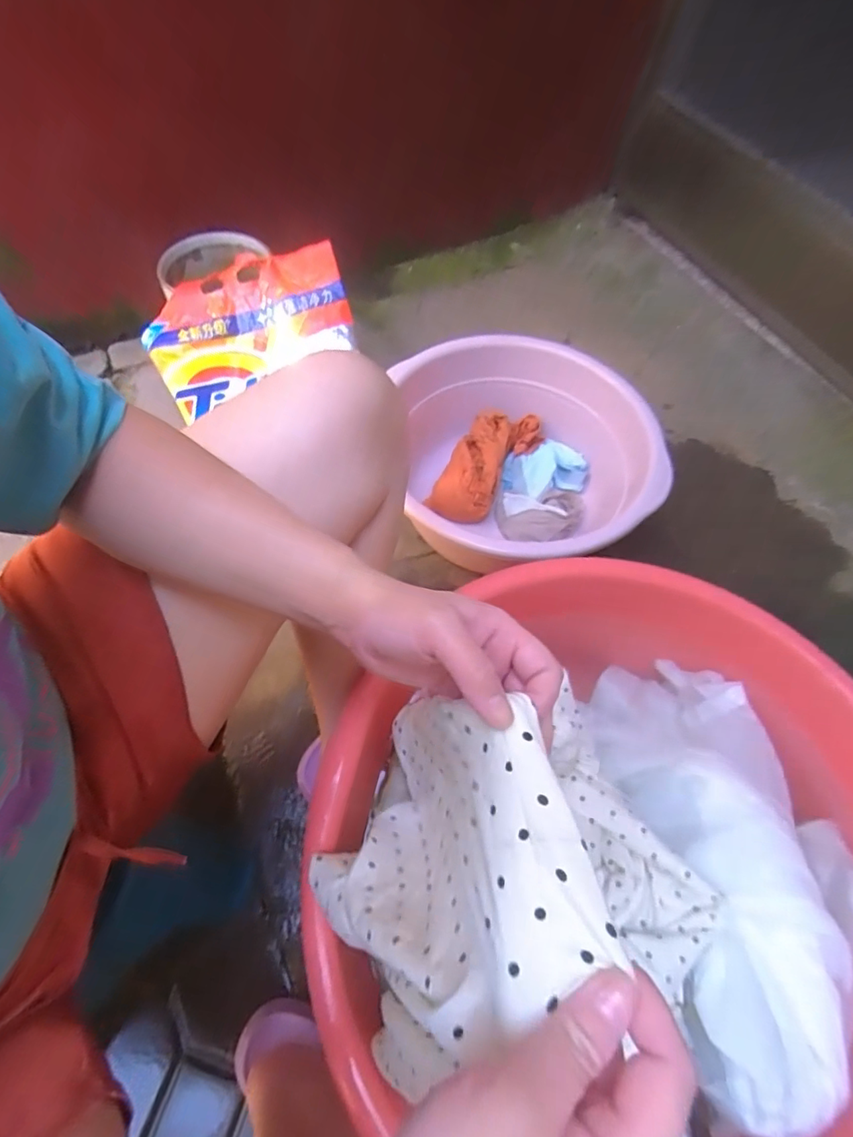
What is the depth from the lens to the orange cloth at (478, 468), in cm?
88.1
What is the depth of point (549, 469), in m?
0.866
